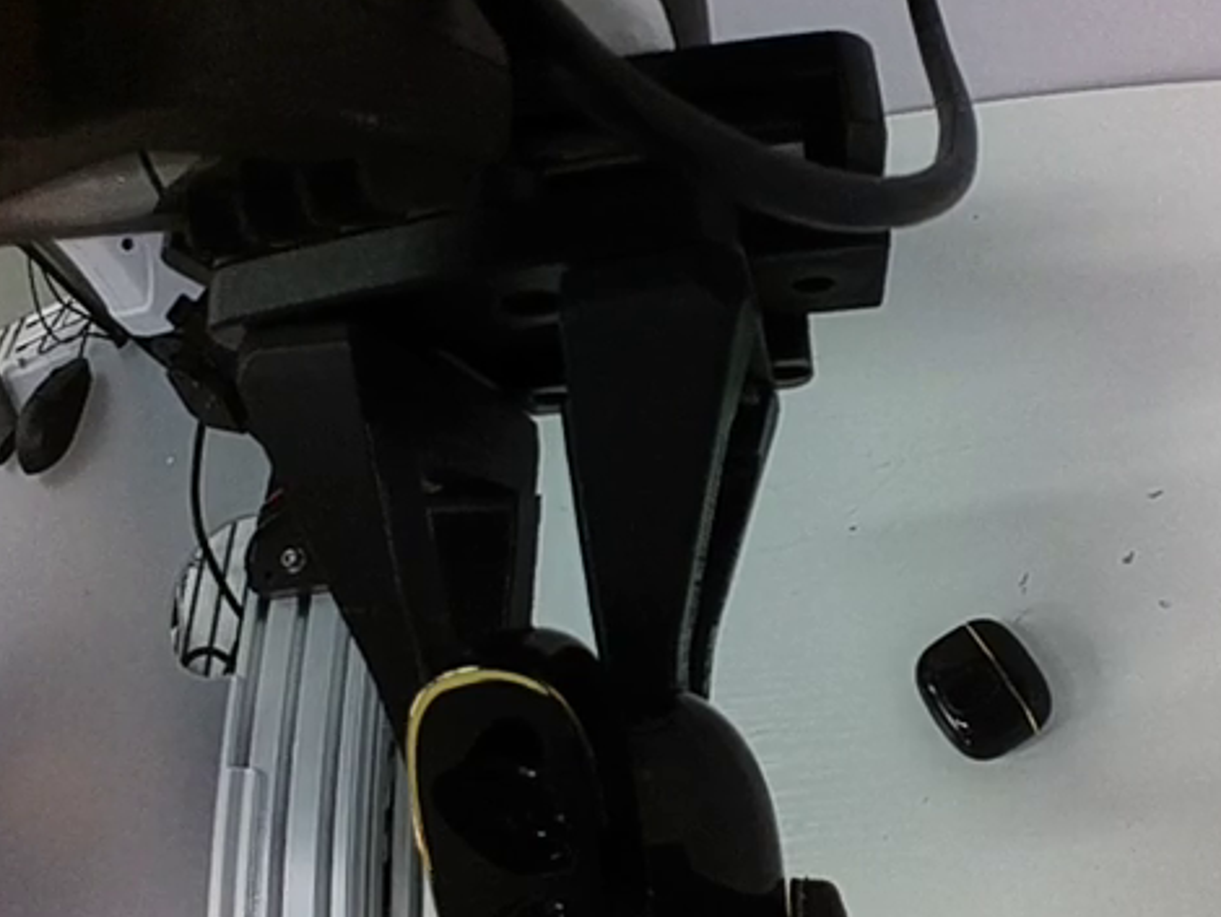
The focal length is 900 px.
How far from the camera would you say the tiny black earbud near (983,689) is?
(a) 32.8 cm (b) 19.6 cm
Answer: (a)
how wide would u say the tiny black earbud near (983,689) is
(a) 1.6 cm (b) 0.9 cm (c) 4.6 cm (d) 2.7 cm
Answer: (c)
